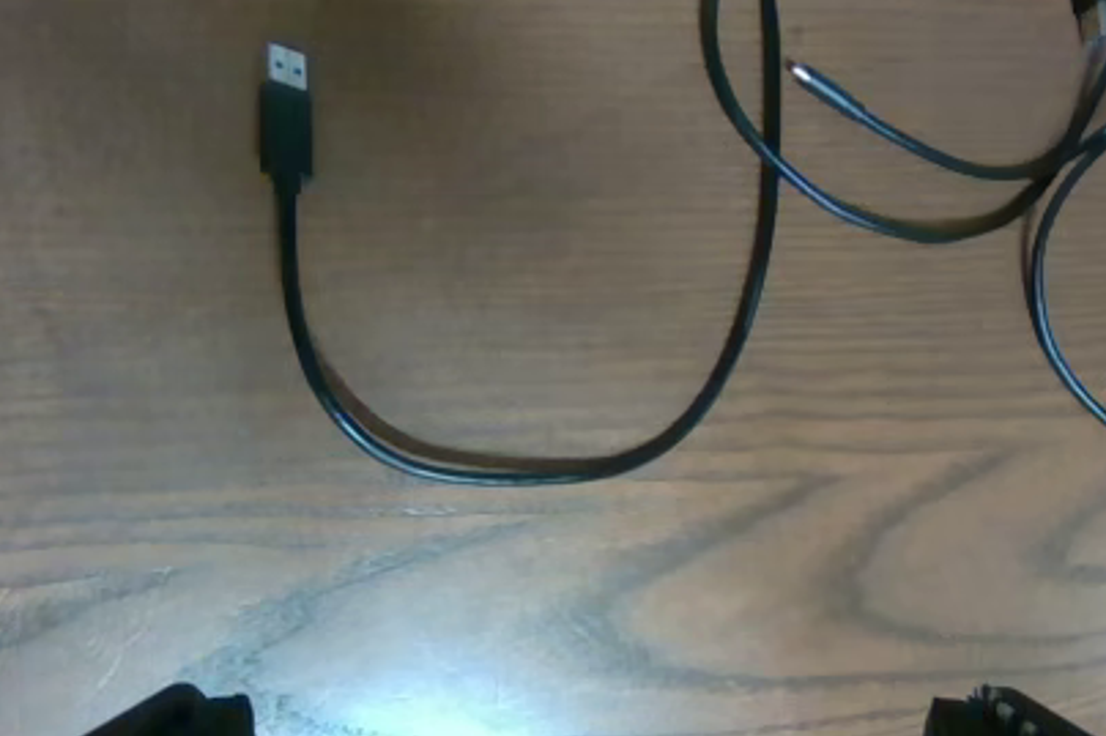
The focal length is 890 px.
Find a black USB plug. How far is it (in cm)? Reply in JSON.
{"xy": [288, 110], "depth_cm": 27.0}
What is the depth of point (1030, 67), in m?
0.35
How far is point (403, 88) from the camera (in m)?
0.28
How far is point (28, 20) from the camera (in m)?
0.25
